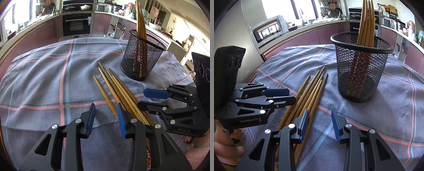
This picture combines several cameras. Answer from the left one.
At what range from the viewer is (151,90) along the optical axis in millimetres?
144

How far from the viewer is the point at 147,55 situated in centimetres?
13.2

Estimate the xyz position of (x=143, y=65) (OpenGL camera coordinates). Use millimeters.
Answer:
(79, 42, -152)

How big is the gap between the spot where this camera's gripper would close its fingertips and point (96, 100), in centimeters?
1.8

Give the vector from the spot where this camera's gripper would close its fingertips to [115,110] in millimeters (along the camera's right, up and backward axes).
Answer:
(16, -6, 3)

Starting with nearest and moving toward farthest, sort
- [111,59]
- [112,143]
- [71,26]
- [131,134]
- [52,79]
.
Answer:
[131,134]
[112,143]
[52,79]
[111,59]
[71,26]

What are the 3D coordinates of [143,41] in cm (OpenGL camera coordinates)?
(6.4, 7.4, -11.1)

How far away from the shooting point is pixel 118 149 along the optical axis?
9.1 centimetres

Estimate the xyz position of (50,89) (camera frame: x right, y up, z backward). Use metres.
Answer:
(-0.104, -0.007, -0.128)

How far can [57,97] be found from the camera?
4.79 inches

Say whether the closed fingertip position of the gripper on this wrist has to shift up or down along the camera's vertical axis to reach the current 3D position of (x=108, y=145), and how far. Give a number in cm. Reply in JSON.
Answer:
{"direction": "down", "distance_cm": 5.2}

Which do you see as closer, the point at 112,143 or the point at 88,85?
the point at 112,143

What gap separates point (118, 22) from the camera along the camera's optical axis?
128.9 centimetres

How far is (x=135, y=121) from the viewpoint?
74 millimetres

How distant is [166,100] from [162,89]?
0.033 m

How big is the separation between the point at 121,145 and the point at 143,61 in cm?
15.6

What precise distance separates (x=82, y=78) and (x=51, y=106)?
3.24 inches

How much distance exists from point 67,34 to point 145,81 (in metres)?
2.399

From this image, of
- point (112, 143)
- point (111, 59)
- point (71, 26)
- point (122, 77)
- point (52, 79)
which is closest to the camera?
point (112, 143)

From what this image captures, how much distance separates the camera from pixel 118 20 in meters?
1.230

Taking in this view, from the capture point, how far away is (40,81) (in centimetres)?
12.9

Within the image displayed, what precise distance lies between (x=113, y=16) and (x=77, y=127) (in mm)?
2104

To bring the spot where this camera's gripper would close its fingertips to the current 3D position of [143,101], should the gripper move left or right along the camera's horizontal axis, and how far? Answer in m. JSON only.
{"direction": "right", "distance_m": 0.063}

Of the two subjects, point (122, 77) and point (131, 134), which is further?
point (122, 77)

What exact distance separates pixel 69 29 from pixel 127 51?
2299mm

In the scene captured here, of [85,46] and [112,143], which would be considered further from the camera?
[85,46]

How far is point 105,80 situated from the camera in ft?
0.530
